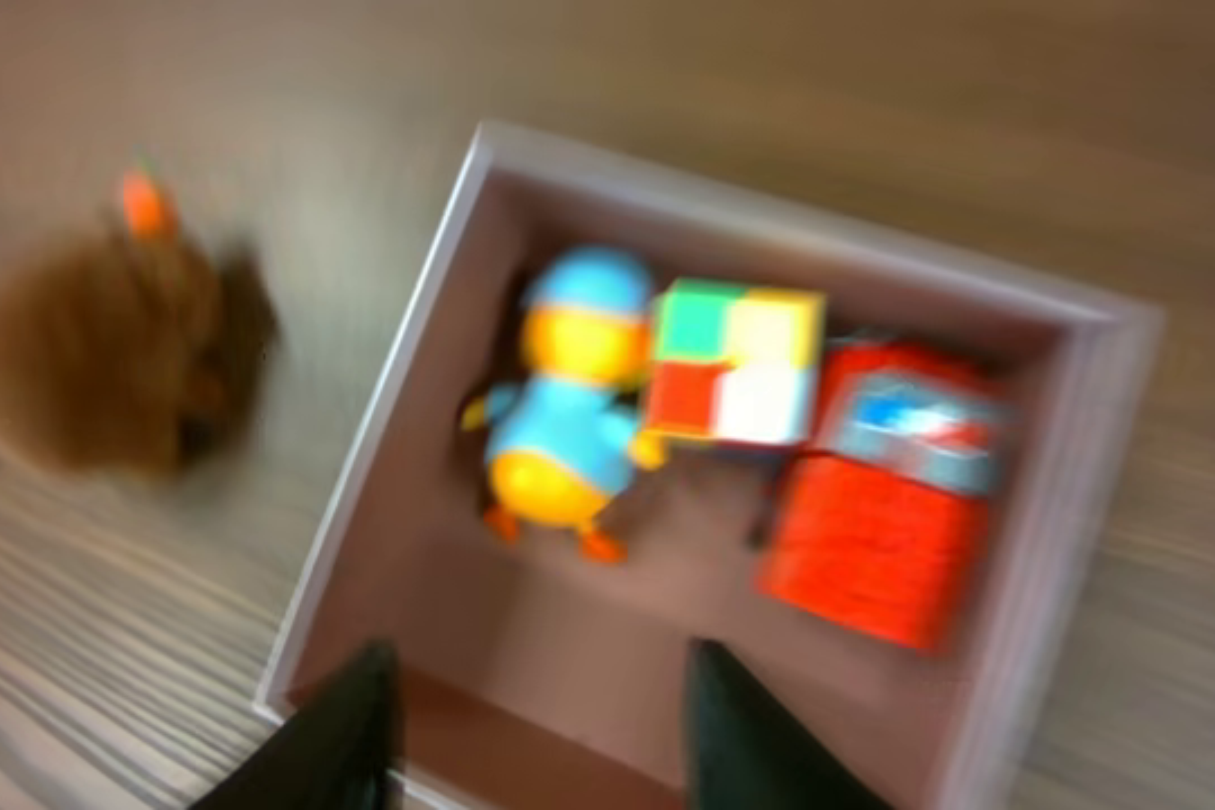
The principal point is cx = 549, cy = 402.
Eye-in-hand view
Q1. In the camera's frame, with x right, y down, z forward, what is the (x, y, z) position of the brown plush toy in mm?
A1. (-178, -8, 278)

